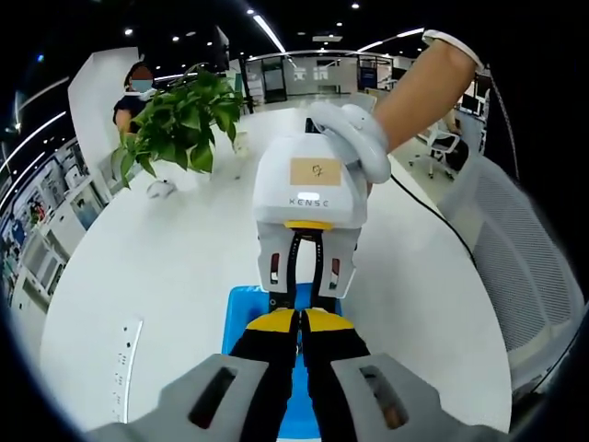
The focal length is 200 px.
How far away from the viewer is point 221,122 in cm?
41.3

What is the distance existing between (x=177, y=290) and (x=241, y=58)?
1.675 metres

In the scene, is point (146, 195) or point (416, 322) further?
point (146, 195)

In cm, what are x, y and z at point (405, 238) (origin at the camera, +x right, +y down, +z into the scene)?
(18.8, 3.1, 30.3)

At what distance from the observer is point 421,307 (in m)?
0.208

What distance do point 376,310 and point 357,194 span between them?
18.9 centimetres

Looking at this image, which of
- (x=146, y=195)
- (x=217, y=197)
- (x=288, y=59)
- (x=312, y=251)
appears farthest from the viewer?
(x=288, y=59)

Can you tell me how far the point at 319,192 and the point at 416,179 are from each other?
211.6 centimetres

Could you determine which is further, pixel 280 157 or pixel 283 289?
pixel 283 289

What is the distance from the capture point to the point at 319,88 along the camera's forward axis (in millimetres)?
4790

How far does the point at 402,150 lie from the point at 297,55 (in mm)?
4469

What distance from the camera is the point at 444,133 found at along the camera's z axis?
1.419m

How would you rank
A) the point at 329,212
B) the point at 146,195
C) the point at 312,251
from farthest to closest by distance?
the point at 146,195, the point at 312,251, the point at 329,212

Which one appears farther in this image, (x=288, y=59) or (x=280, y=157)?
(x=288, y=59)

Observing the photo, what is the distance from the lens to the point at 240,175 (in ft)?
1.754

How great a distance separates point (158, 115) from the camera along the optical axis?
0.318 meters

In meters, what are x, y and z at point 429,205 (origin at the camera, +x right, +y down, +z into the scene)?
(0.293, -0.034, 0.362)

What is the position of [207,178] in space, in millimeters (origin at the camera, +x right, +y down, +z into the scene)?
(-283, -134, 550)

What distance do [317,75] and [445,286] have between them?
240.84 inches

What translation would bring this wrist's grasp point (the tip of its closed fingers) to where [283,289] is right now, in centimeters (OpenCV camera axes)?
(-1.6, 0.0, 4.3)

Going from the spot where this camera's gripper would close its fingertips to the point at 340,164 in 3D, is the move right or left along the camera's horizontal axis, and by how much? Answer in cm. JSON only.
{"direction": "right", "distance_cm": 1.9}

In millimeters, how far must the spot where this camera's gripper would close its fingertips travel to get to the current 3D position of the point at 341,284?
53

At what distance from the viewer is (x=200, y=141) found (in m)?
0.386

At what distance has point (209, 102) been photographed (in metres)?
0.372

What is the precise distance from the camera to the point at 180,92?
34.7 cm

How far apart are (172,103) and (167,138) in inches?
3.83

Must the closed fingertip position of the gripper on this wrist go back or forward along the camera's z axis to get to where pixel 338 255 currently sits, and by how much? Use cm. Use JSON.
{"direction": "forward", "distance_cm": 4.1}
